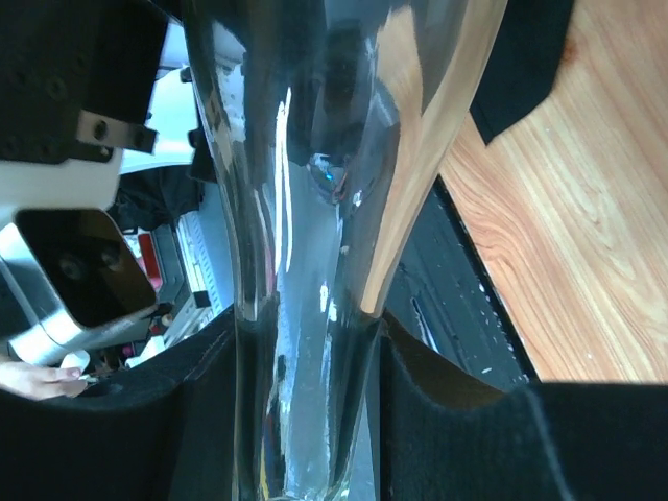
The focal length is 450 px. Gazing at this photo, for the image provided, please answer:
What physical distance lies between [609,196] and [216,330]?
0.768 ft

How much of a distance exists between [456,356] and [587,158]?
0.169m

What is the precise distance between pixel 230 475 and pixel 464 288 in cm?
26.2

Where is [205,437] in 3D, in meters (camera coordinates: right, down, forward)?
(-0.024, 0.034, 0.082)

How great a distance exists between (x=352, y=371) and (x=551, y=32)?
0.248 m

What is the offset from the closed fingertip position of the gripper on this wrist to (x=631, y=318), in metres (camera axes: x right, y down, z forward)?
(0.171, 0.019, 0.097)

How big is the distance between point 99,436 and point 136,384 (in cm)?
3.0

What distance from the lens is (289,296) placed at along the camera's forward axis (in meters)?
0.103

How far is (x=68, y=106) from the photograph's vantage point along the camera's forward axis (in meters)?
0.111

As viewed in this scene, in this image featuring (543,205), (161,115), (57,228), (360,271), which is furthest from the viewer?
(161,115)

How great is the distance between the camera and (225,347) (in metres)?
0.099

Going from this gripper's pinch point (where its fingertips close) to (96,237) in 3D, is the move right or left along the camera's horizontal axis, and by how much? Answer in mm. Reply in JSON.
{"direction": "left", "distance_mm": 72}

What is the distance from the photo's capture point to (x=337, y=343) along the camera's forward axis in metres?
0.108

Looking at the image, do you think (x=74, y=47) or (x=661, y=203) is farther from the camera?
(x=661, y=203)

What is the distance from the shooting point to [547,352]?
286 millimetres

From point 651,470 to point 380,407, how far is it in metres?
0.067

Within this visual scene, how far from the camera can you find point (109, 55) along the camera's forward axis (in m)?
0.130

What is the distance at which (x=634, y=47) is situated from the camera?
0.233m

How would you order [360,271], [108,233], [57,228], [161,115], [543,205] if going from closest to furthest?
[360,271] < [57,228] < [108,233] < [543,205] < [161,115]

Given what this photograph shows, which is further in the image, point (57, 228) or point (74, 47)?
point (57, 228)

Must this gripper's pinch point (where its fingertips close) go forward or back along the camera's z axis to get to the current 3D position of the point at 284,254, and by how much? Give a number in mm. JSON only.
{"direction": "back", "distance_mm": 51}

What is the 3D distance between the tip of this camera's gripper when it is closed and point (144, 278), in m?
0.063

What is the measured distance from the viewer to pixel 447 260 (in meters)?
0.346

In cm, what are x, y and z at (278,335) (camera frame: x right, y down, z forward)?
(-1.3, 2.0, 10.7)

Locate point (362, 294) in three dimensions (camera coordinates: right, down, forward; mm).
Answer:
(7, 11, 107)

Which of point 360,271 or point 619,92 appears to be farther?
point 619,92

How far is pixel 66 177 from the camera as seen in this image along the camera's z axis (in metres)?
0.135
